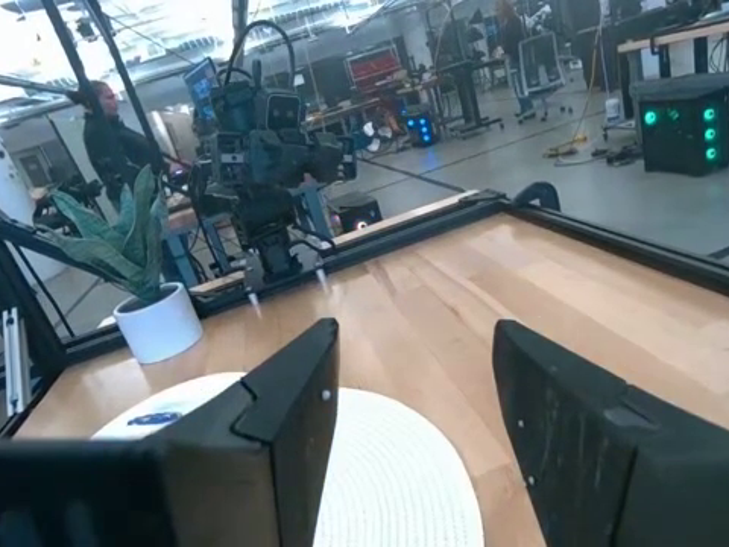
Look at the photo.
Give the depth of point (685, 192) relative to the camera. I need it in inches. Around 116.0 in.
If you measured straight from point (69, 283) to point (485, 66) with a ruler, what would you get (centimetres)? 501.3 cm or so.
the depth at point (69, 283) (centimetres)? 77.7 cm, roughly.
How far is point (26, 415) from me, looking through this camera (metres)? 0.624 m from the camera.
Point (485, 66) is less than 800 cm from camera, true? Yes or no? yes
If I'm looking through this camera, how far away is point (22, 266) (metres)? It's roughly 0.695 m from the lens.
